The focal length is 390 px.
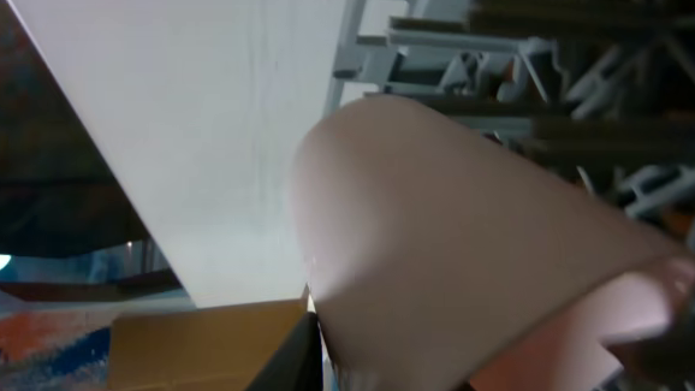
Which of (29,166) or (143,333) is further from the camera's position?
(29,166)

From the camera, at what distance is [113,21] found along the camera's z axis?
36.5cm

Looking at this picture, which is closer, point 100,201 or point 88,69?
point 88,69

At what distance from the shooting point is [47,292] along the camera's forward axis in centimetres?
111.6

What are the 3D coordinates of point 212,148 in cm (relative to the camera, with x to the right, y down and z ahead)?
(-19.0, -6.6, 55.1)

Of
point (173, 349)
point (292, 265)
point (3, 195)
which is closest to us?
point (292, 265)

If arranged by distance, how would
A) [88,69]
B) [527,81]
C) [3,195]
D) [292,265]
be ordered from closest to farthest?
[527,81] → [88,69] → [292,265] → [3,195]

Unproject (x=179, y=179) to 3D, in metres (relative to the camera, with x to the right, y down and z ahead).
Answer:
(-0.263, -0.024, 0.613)

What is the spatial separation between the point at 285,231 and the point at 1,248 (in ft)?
3.645

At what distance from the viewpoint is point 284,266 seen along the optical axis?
105.4 centimetres

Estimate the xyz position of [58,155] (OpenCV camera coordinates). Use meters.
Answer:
(-1.100, -0.151, 1.482)

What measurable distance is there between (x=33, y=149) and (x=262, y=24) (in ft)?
5.070

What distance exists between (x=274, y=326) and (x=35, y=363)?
0.702 m

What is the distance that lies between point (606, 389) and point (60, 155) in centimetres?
180.0

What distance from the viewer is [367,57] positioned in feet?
0.886

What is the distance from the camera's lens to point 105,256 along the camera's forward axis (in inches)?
37.84

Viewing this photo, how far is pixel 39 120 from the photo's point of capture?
5.021ft

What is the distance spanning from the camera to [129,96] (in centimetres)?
44.9

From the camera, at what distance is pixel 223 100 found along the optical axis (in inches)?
18.61

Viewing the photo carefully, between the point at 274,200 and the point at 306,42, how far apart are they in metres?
0.354

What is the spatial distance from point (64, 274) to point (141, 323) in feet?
1.047

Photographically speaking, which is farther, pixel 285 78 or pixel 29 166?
pixel 29 166

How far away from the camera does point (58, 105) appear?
157.3 cm
